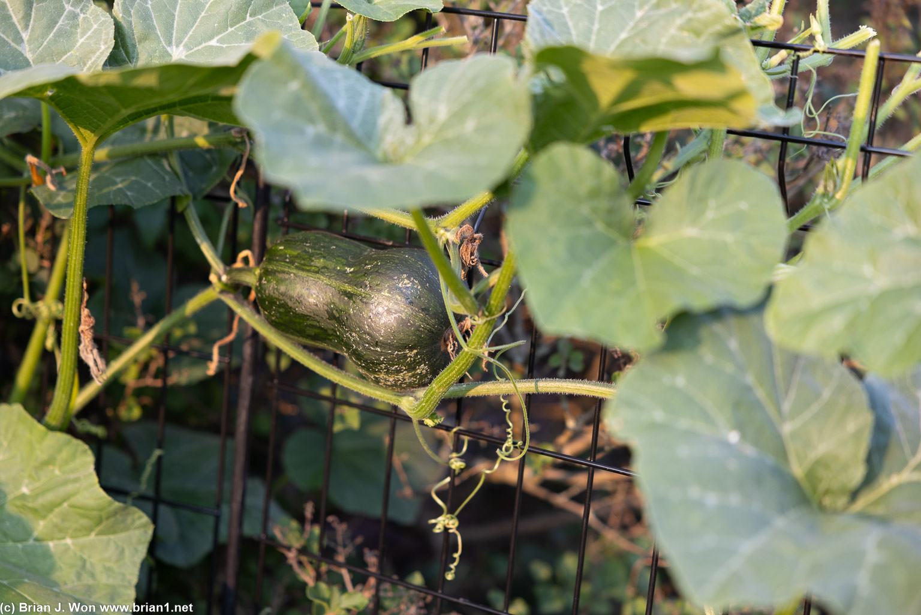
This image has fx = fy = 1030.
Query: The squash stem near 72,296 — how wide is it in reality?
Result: Close to 1.1cm.
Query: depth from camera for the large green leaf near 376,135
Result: It's about 59.3cm away.
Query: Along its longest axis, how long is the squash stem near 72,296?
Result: I'd put the squash stem near 72,296 at 23.9cm.
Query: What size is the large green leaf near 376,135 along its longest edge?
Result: Looks like 15.9cm.
